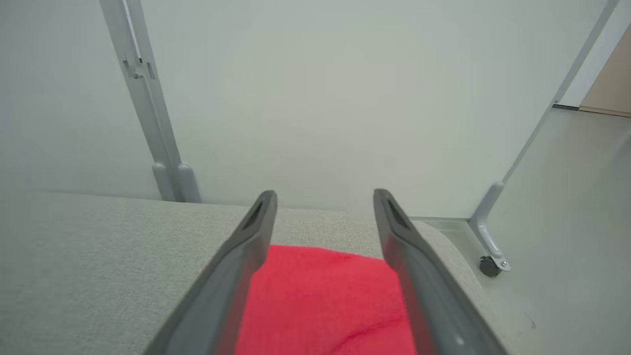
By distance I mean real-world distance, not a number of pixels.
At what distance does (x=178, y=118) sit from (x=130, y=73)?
0.435ft

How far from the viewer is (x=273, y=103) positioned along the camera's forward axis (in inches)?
23.16

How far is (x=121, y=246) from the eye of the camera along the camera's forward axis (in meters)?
0.295

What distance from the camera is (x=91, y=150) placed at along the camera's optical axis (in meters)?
0.636

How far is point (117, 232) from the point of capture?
1.028ft

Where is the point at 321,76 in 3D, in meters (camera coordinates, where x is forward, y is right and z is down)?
(0.558, 0.015, -0.227)

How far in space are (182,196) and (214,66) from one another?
0.410 meters

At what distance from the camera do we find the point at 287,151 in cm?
66.6

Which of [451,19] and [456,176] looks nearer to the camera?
[451,19]

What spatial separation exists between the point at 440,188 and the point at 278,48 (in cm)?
62.5

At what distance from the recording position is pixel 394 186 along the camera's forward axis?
0.750 metres

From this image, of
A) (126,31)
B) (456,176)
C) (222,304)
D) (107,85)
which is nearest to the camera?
(222,304)

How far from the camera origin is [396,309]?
0.775 ft

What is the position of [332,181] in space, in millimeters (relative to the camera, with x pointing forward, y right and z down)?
(732, 52, 17)

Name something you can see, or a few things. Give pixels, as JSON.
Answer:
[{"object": "red garment", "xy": [320, 296]}]

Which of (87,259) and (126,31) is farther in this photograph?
(126,31)

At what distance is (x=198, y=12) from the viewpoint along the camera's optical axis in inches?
18.69

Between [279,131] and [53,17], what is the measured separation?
0.519 m
